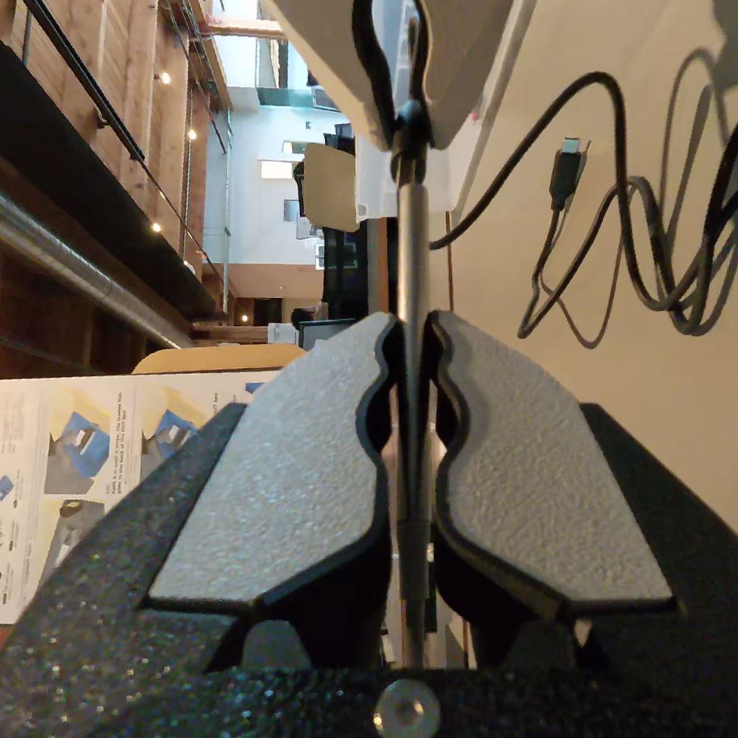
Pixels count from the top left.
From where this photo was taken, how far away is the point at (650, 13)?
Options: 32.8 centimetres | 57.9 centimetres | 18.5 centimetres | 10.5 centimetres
18.5 centimetres
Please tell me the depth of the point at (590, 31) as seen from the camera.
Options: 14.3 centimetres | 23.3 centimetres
23.3 centimetres
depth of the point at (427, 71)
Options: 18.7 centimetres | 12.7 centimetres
12.7 centimetres
